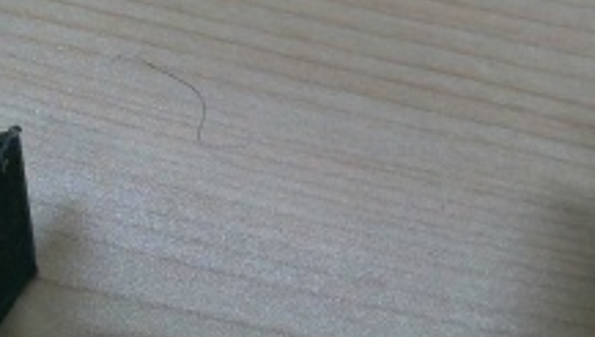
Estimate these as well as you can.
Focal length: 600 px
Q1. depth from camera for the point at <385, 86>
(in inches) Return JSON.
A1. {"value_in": 4.3}

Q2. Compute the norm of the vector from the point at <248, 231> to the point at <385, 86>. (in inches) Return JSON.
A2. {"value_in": 1.5}

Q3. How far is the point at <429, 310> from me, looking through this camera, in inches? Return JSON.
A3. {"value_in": 3.8}

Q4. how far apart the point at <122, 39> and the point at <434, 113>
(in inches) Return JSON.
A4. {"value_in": 2.4}

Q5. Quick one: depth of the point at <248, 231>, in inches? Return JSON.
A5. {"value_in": 3.9}

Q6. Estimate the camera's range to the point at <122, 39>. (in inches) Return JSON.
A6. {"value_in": 4.4}

